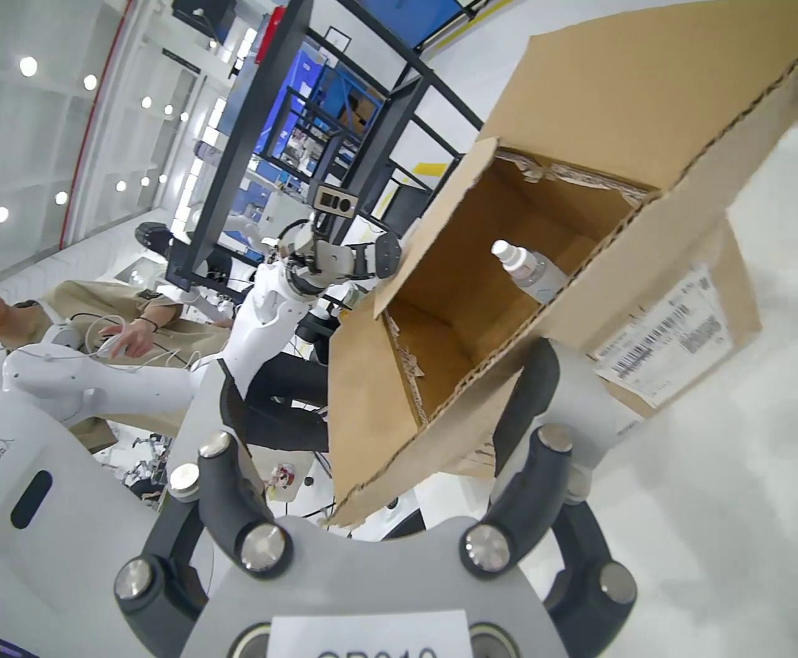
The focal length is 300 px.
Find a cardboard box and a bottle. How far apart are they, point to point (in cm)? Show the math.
Cardboard box: at (671, 103), depth ≈ 16.1 cm
Bottle: at (530, 270), depth ≈ 29.1 cm
Gap across the image ≈ 8.7 cm
Depth gap = 29.1 − 16.1 = 13.0 cm
Distance = √(gap across the image² + depth gap²) = √(8.7² + 13.0²) = 15.6 cm
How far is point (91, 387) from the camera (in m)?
0.48
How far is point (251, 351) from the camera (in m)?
0.55
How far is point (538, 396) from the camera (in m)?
0.08
